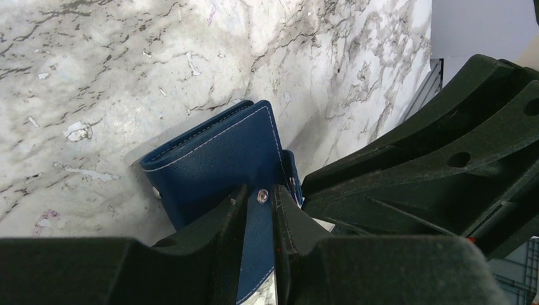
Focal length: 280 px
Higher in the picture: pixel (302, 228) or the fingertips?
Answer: the fingertips
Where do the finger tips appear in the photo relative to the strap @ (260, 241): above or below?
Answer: above
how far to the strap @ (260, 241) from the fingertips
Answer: 3.7 cm
